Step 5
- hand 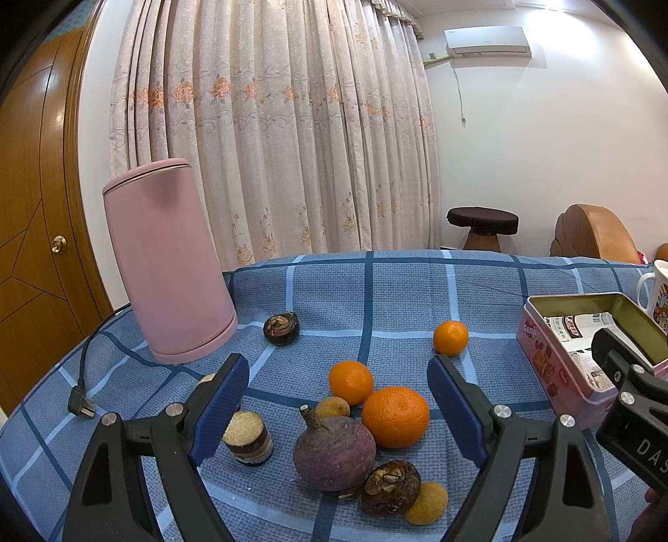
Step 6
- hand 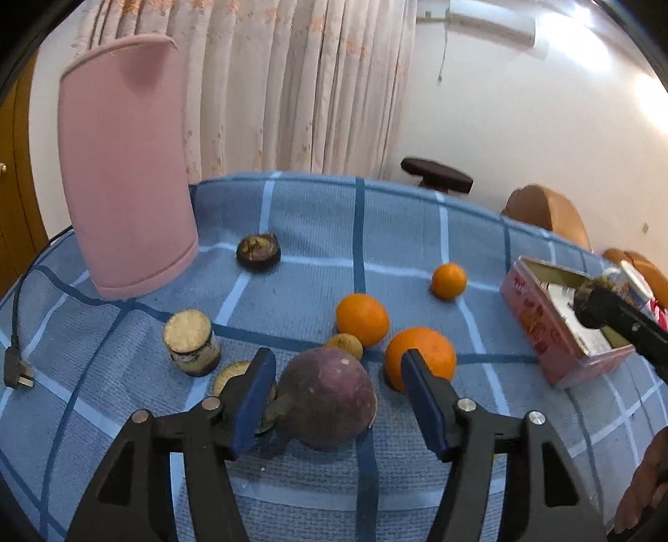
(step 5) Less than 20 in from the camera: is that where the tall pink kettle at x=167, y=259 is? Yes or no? yes
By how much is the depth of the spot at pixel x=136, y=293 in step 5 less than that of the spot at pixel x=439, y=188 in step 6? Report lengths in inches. 62.5
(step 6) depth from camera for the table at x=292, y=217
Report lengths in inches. 10.8
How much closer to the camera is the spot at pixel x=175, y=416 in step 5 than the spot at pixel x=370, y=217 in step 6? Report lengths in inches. 8.6
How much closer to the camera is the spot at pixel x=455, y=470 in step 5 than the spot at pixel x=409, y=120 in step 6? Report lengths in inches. 76.0
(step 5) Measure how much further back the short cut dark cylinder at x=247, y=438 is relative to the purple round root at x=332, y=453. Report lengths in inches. 1.0
